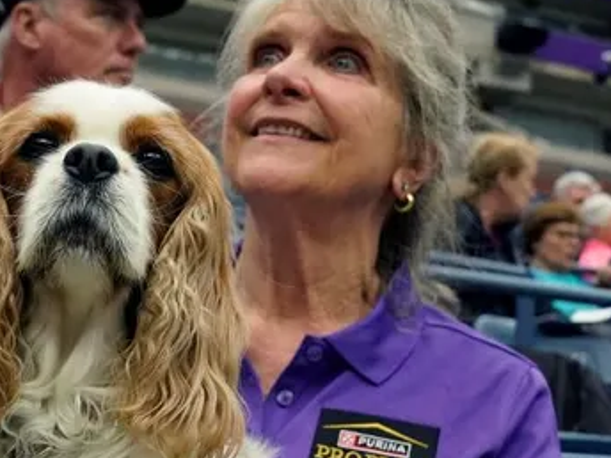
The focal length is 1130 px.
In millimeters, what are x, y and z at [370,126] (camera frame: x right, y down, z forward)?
(90, -146, 1667)

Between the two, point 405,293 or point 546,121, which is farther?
point 546,121

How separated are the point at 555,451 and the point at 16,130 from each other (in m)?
0.81

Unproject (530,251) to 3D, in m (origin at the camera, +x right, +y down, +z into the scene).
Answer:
(0.97, 0.10, 5.08)

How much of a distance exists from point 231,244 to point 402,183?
47cm

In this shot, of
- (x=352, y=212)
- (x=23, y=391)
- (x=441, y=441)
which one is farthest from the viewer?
(x=352, y=212)

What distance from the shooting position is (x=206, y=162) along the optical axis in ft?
4.45

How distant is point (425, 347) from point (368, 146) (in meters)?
0.30

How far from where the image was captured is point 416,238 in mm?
1846

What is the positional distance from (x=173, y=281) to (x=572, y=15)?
25.4 meters

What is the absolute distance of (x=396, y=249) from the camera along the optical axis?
1.85 meters

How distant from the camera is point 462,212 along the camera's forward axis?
4.24m

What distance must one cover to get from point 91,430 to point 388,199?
2.39 ft

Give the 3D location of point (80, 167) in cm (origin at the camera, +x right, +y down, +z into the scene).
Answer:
(-25, -7, 125)

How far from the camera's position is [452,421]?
1481 mm

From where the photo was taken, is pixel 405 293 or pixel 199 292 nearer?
pixel 199 292

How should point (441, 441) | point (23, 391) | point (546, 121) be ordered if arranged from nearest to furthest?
point (23, 391) → point (441, 441) → point (546, 121)

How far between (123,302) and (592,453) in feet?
4.29

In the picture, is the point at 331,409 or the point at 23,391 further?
the point at 331,409

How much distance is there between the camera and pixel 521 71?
72.2 feet

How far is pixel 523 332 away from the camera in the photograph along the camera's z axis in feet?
13.1

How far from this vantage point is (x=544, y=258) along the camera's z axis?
4956 mm

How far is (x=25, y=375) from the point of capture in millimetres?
1246
